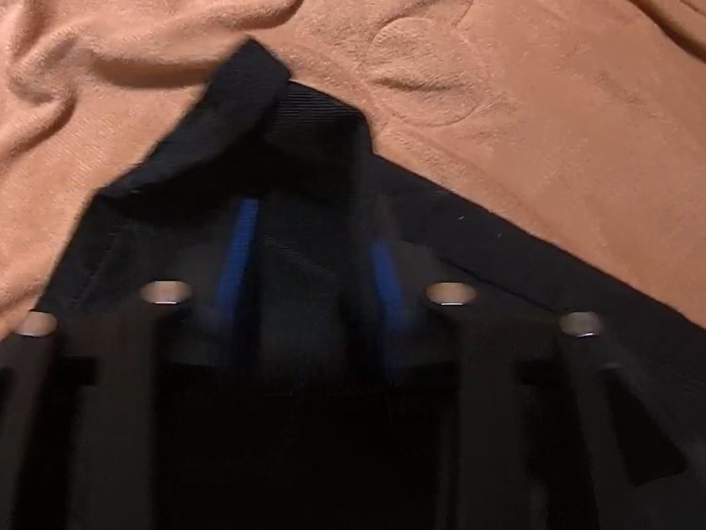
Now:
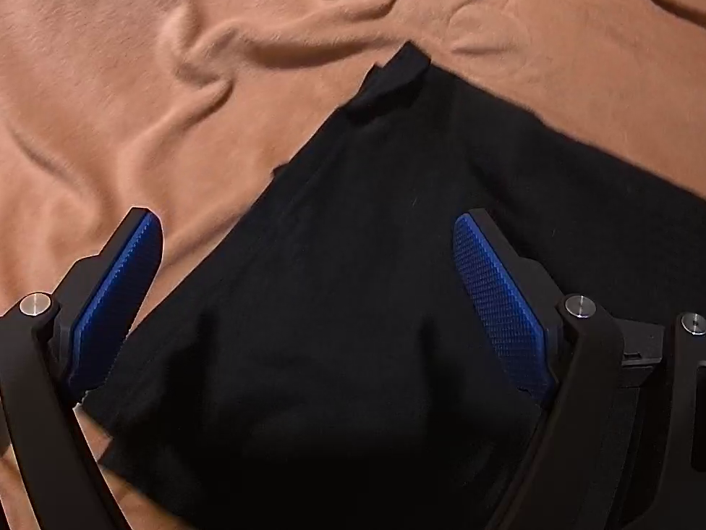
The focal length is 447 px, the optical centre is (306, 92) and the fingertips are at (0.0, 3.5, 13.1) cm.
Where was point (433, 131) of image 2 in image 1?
[303, 198]
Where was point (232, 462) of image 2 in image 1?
out of view
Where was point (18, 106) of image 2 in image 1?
out of view
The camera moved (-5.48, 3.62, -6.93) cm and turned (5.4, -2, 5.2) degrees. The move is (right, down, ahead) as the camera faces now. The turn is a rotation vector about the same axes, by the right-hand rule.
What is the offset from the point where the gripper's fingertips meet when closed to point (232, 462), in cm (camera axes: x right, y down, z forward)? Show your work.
Match in image 1: out of view, so can't triangulate
Estimated depth: about 12.3 cm
Right of the camera: about -2.8 cm
Down from the camera: about 13.9 cm
Offset = (right, down, depth) - fingertips = (-2.8, 13.9, 12.3) - (0.0, 3.5, 13.1) = (-2.8, 10.4, -0.8) cm
Between the fingers? no
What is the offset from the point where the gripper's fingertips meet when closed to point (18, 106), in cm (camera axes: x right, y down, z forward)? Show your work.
Match in image 1: out of view, so can't triangulate
Estimated depth: about 20.7 cm
Right of the camera: about -15.7 cm
Down from the camera: about 0.7 cm
Offset = (right, down, depth) - fingertips = (-15.7, 0.7, 20.7) - (0.0, 3.5, 13.1) = (-15.7, -2.8, 7.6) cm
Between the fingers? no
